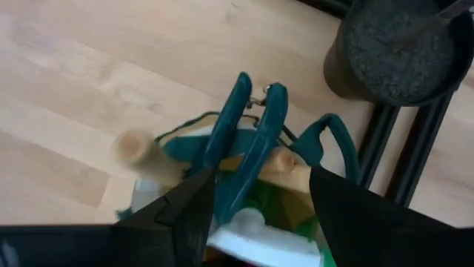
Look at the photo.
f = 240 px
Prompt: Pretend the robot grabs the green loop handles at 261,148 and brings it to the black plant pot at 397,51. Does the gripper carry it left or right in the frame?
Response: Right.

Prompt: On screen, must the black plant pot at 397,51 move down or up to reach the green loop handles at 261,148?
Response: Down.

